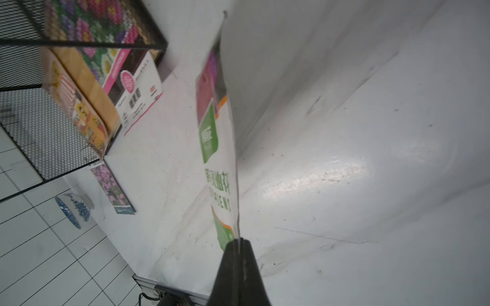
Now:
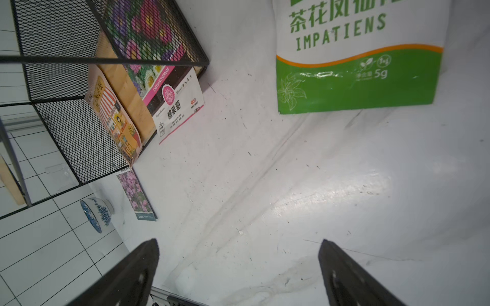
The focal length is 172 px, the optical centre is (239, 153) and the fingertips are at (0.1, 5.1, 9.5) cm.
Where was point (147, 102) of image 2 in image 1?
[107, 90]
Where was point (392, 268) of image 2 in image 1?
[352, 250]
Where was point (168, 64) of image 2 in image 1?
[123, 47]
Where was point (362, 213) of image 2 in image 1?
[324, 200]
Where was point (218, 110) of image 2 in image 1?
[182, 98]
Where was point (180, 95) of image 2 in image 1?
[139, 82]
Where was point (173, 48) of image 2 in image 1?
[126, 29]
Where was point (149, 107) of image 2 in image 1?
[111, 96]
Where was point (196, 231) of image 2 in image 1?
[174, 223]
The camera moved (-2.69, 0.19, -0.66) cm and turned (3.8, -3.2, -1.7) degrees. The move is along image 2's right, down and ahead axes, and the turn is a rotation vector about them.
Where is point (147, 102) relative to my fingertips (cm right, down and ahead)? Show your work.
Match in image 1: (107, 90)
Lens distortion: small
With the camera's turn undone = (107, 90) rotated by (-3.8, 3.2, 1.7) degrees = (126, 101)
Disparity in x = 126 - 147 = -21 px
Pixels from centre = 126 - 239 = -113 px
Depth = (focal length * move right - pixels from centre * move ahead) / disparity = (172 * (-2.69) - (-113) * (-0.66)) / (-21) = (-462.68 - 74.58) / (-21) = -537.26 / (-21) = 25.6 cm
Right of the camera: about -13.7 cm
Down from the camera: about -7.1 cm
From the fingertips = (right, down, depth) - fingertips = (-13.7, -7.1, 25.6) - (0.1, 5.1, 9.5) = (-13.8, -12.2, 16.1) cm
Between the fingers? no
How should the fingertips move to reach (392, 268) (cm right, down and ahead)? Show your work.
Match in image 1: (352, 250)
Lens distortion: small
With the camera's turn undone = (352, 250) rotated by (-3.8, 3.2, 1.7) degrees = (368, 274)
Disparity in x = 368 - 392 = -24 px
Pixels from centre = 368 - 239 = 129 px
Depth = (focal length * move right - pixels from centre * move ahead) / disparity = (172 * (-2.69) - 129 * (-0.66)) / (-24) = (-462.68 - (-85.14)) / (-24) = -377.54 / (-24) = 15.7 cm
Right of the camera: about 14.0 cm
Down from the camera: about 9.8 cm
From the fingertips = (right, down, depth) - fingertips = (14.0, 9.8, 15.7) - (0.1, 5.1, 9.5) = (13.9, 4.7, 6.2) cm
Between the fingers? no
